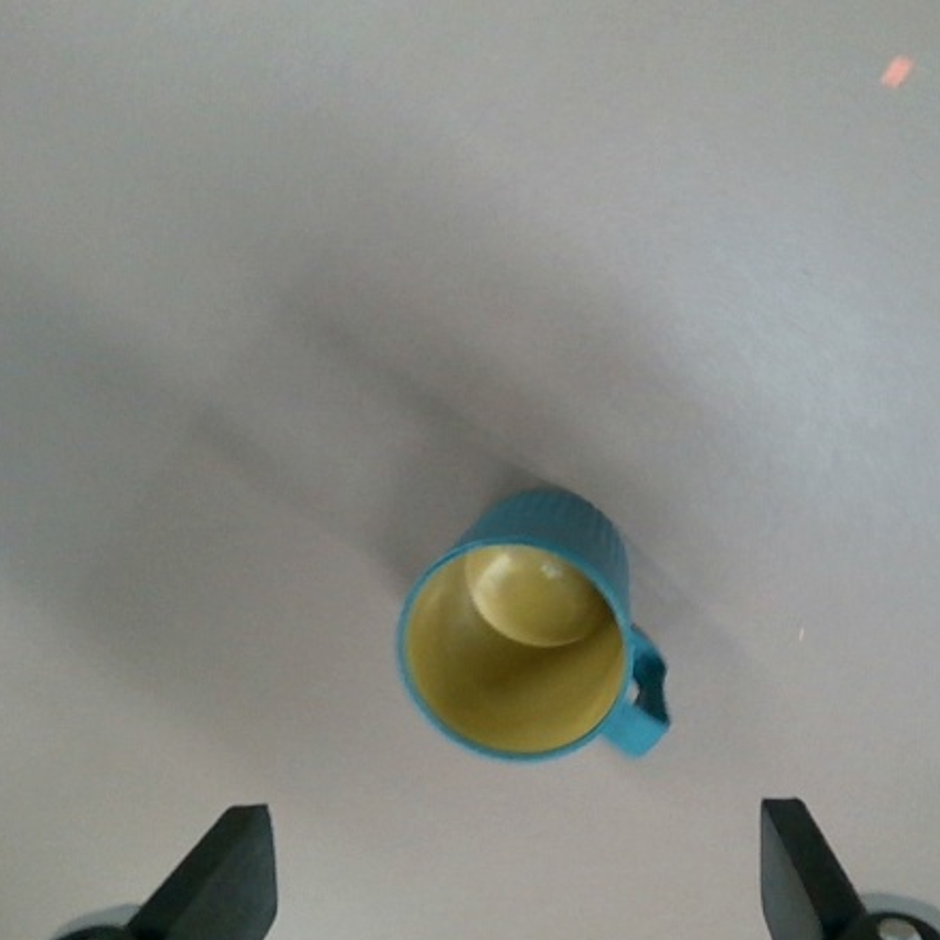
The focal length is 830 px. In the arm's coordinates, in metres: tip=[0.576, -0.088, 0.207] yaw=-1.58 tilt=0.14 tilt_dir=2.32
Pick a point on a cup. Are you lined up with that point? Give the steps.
Cup: at (514, 651)
Where the gripper would land: (591, 550)
Error right in the picture ≈ -0.033 m
Error up in the picture ≈ -0.040 m
Picture right, in the arm's axes = (cos(yaw), sin(yaw)) = (cos(-1.58), sin(-1.58)) = (-0.009, -1.000)
Picture up, in the arm's axes = (-sin(yaw), cos(yaw)) = (1.000, -0.009)
Move = error right · picture right + error up · picture up = -0.033 · (-0.009, -1.000) + (-0.040) · (1.000, -0.009) = (-0.040, 0.033) m
New position = tip + move = (0.576, -0.088) + (-0.040, 0.033) = (0.536, -0.055) m
Distance to move = √((-0.040)² + 0.033²) = 0.052 m
Lined up (within 0.02 m)? 0.052 ≥ 0.02, so no
